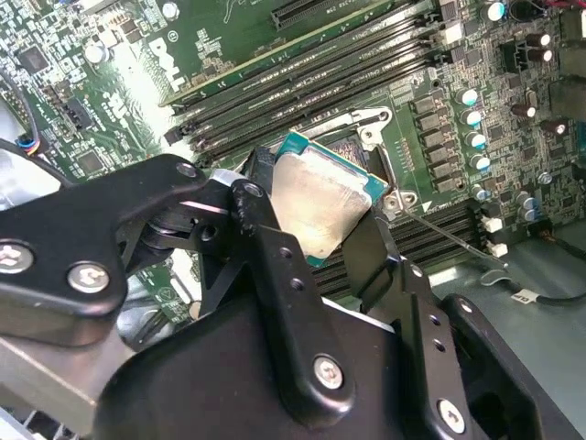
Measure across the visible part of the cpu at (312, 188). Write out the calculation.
True size ≈ 4.4 cm
Endpoints: (276, 154), (353, 227)
Size in the image = sqrt((353 - 276)^2 + (227 - 154)^2) = 106 px
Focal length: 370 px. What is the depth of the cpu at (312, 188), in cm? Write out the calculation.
Distance = focal length * true size / size in the image = 370 * 4.4 / 106 = 15.4 cm
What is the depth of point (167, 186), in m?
0.093
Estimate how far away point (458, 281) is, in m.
0.248
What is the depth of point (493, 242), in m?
0.225
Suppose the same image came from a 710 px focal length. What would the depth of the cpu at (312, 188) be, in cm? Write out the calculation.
Distance = focal length * true size / size in the image = 710 * 4.4 / 106 = 29.5 cm
